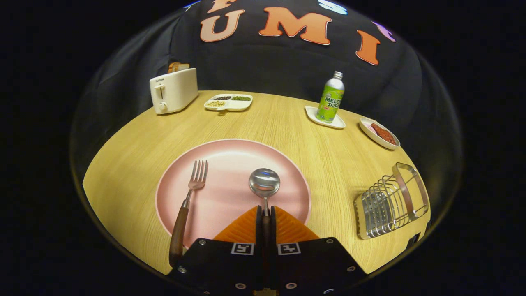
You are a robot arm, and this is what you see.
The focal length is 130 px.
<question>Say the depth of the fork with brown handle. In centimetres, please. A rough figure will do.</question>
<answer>18 centimeters.</answer>
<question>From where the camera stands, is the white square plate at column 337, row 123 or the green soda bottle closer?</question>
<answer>The green soda bottle.</answer>
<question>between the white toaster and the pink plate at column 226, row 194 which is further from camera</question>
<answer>The white toaster.</answer>
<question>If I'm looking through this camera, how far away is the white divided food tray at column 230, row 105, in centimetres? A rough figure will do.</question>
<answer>38 centimeters.</answer>
